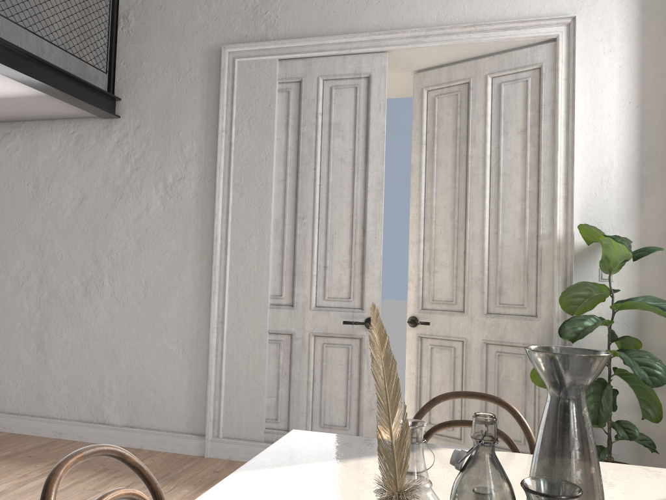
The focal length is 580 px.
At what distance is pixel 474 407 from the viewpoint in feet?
12.5

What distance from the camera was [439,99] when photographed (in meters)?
4.12

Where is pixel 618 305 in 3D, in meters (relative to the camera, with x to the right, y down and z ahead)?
(1.50, 0.27, 3.04)

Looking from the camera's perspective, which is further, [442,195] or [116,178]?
[116,178]

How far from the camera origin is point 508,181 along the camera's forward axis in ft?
12.4

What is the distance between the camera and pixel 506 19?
12.1 feet

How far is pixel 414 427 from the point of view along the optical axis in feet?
3.36

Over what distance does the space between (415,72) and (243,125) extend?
1333mm

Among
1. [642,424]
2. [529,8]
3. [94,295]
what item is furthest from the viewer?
[94,295]

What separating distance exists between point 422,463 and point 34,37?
495 cm

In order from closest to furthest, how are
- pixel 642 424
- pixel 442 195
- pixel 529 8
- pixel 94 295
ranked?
1. pixel 642 424
2. pixel 529 8
3. pixel 442 195
4. pixel 94 295

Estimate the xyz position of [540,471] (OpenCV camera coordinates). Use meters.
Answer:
(0.29, 0.30, 0.81)

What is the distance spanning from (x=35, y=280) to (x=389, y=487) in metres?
4.60

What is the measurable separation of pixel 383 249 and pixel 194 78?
4153cm

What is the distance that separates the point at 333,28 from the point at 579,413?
367 cm

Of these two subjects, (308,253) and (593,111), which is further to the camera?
(308,253)

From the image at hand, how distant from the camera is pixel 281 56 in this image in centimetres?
407

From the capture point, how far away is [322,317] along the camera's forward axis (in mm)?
3918

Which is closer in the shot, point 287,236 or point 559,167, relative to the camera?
point 559,167

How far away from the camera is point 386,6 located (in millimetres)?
3896

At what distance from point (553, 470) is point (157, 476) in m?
3.33

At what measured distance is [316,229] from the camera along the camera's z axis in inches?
156

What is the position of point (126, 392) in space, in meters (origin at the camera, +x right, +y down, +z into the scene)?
(-1.53, 1.01, 4.27)
